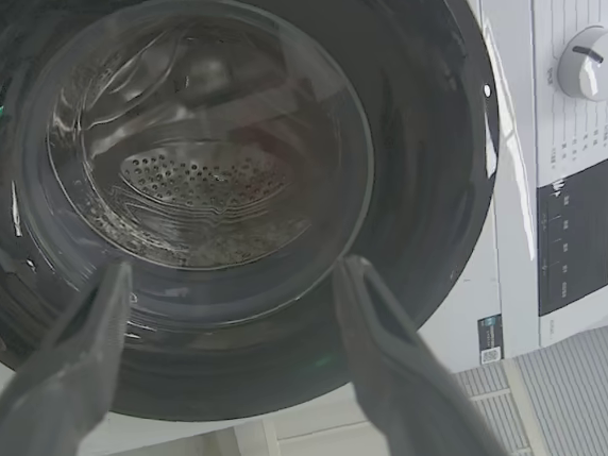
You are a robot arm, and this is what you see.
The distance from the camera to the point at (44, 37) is 37.2cm.
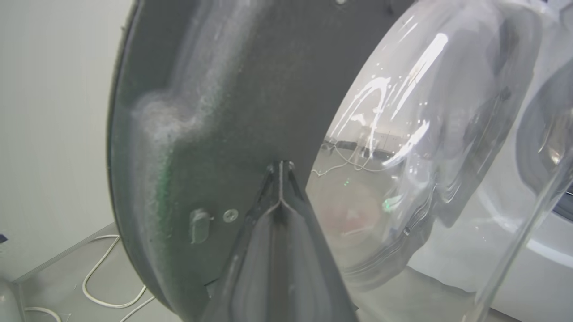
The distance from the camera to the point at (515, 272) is 41.9cm.
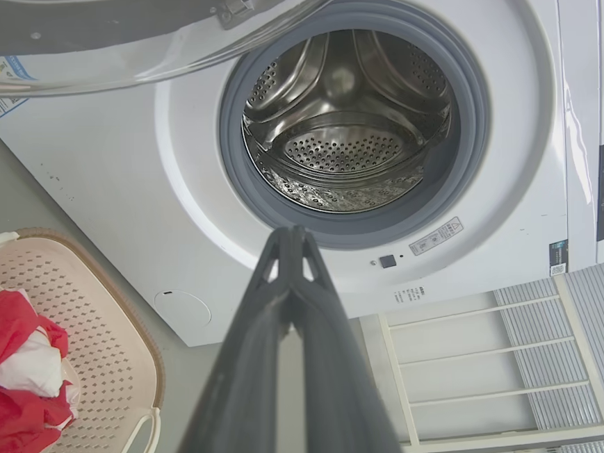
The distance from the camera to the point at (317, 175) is 53.6cm.
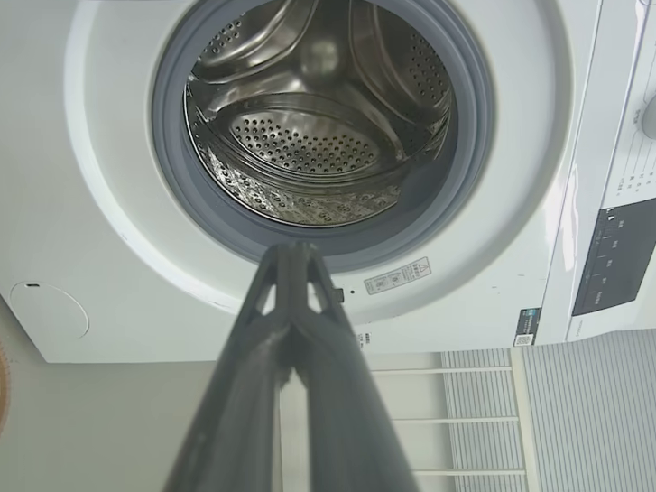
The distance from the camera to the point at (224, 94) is 47.9cm.
